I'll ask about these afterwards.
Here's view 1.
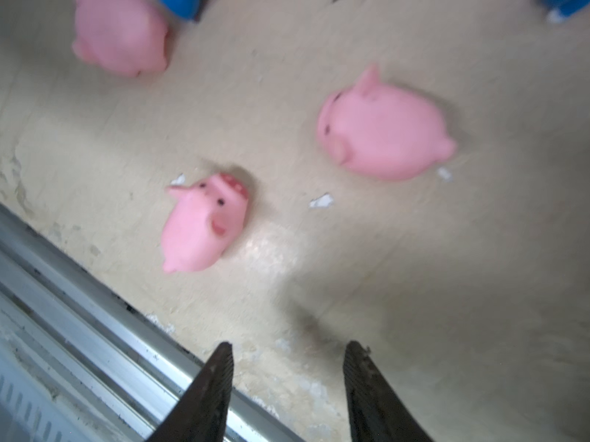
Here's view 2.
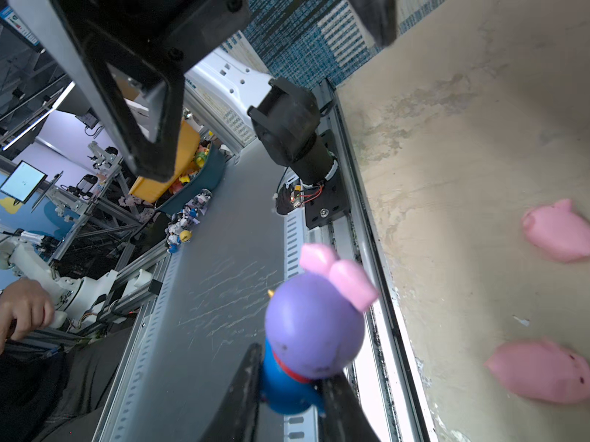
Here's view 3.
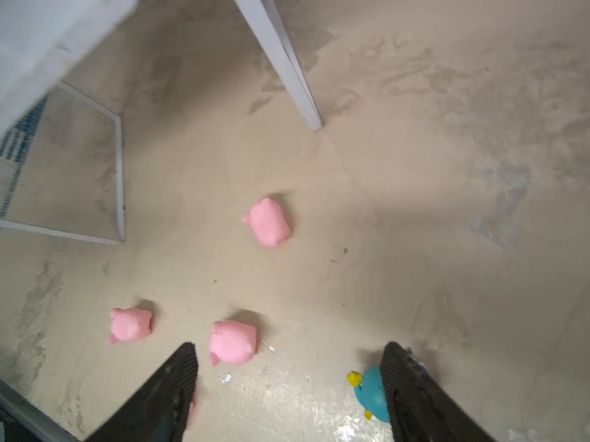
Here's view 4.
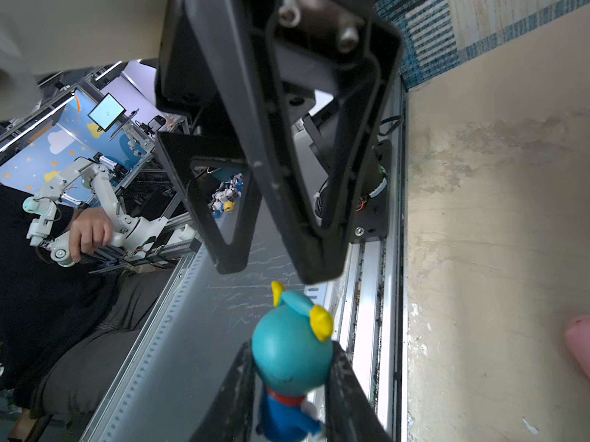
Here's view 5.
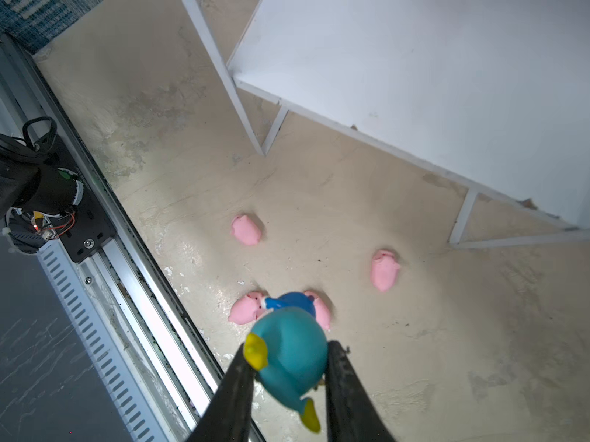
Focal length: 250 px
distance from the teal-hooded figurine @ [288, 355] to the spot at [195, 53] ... 46.2 cm
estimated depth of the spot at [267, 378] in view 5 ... 7.8 cm
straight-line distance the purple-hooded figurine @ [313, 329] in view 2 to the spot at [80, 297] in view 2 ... 91.2 cm
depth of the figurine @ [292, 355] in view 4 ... 7.8 cm
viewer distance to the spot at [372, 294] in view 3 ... 19.2 cm
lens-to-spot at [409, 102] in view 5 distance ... 19.1 cm
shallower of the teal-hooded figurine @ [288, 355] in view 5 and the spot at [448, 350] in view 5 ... The teal-hooded figurine @ [288, 355] in view 5
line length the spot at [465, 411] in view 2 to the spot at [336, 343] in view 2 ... 19.0 cm
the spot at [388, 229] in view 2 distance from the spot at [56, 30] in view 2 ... 29.6 cm
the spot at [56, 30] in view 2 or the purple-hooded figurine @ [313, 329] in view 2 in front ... The purple-hooded figurine @ [313, 329] in view 2
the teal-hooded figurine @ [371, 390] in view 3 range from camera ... 16.0 cm
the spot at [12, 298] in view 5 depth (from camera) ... 35.8 cm
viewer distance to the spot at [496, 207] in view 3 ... 17.4 cm
